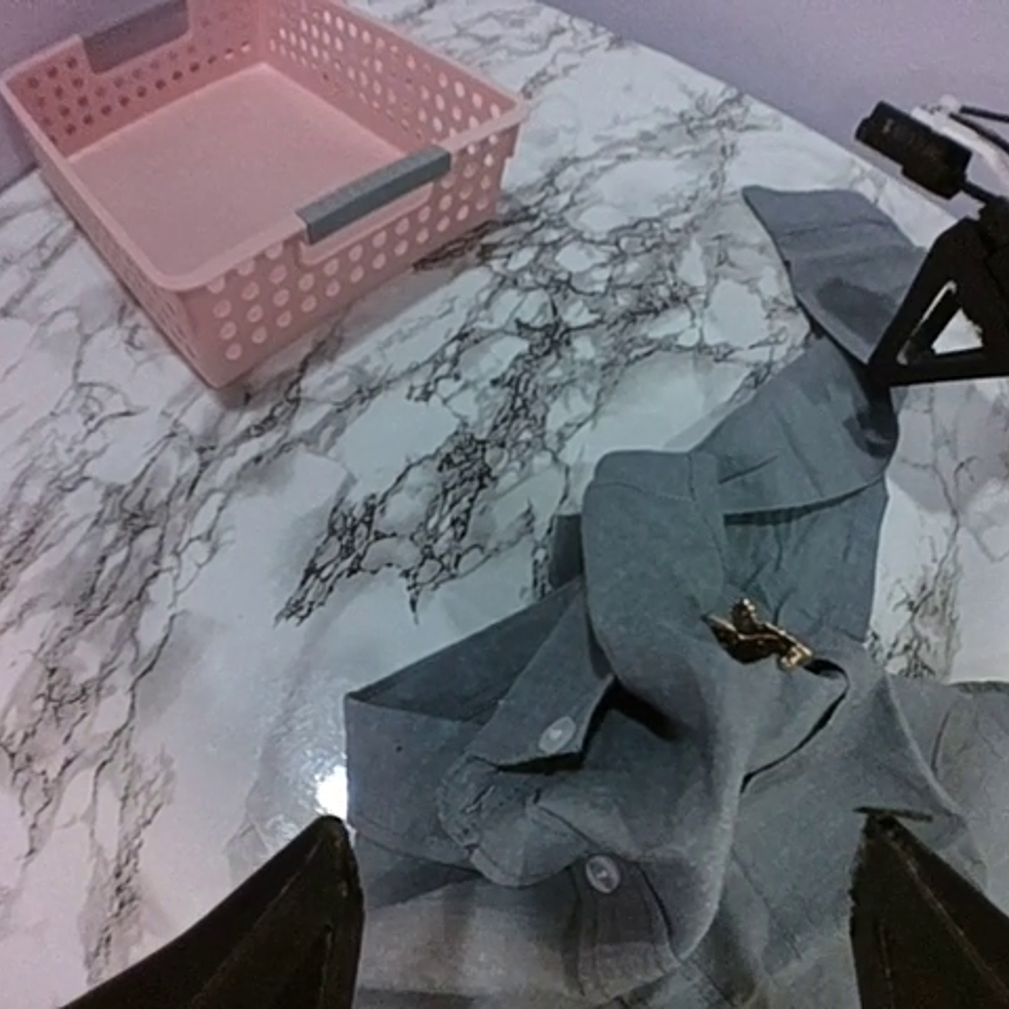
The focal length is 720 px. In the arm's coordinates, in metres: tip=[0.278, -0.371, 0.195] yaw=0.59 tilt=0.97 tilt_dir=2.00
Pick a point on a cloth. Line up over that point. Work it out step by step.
Cloth: at (606, 814)
Spot straight below the gripper: (524, 863)
Gap right in the picture ≈ 0.019 m
Gap up in the picture ≈ 0.014 m
Picture right, in the arm's axes = (cos(yaw), sin(yaw)) = (cos(0.59), sin(0.59)) = (0.831, 0.556)
Picture up, in the arm's axes = (-sin(yaw), cos(yaw)) = (-0.556, 0.831)
Move = gap right × picture right + gap up × picture up = 0.019 × (0.831, 0.556) + 0.014 × (-0.556, 0.831) = (0.008, 0.022) m
Goal = tip + move = (0.278, -0.371) + (0.008, 0.022) = (0.286, -0.349) m
Length of the move = √(0.008² + 0.022²) = 0.023 m
Lined up before moving (within 0.02 m)? 0.023 ≥ 0.02, so no
